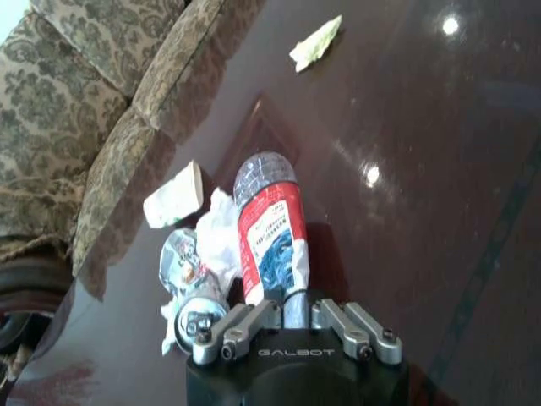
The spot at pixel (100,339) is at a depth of 47 cm.
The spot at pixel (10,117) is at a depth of 128 cm.
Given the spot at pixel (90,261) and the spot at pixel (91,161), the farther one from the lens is the spot at pixel (91,161).
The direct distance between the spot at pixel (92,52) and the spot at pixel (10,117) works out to 43 cm.
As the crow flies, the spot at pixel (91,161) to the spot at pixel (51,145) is 18 cm.
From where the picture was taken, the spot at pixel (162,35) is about 146 cm away.
